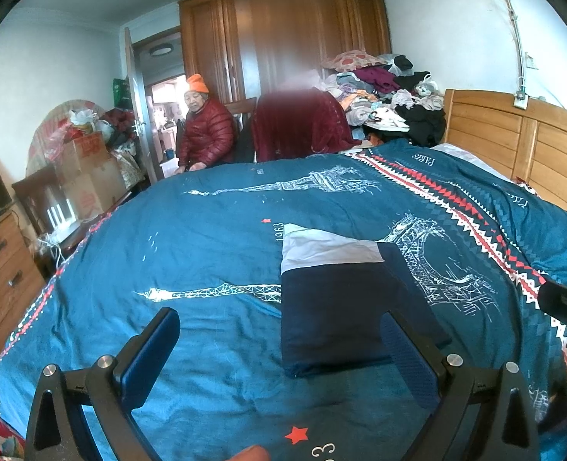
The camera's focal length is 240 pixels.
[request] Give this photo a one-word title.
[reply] Bedroom
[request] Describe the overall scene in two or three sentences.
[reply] A bed with a blue printed sheet fills most of a cluttered room, and a dark folded cloth with a pale band lies on it. Behind the bed, a person in an orange hat and a dark red jacket is near a doorway, beside a large heap of clothes. Black gripper fingers with blue pads reach in from the lower edge.
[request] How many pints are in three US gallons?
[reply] 24 pints
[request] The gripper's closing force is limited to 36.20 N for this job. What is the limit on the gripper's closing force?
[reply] The closing force is limited to 36.20 N.
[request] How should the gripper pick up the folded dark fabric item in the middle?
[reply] Pinch its layers together gently at an edge and lift slowly so it stays folded, without catching the sheet underneath.
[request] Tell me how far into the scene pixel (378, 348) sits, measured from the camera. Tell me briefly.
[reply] 28.7 centimeters.
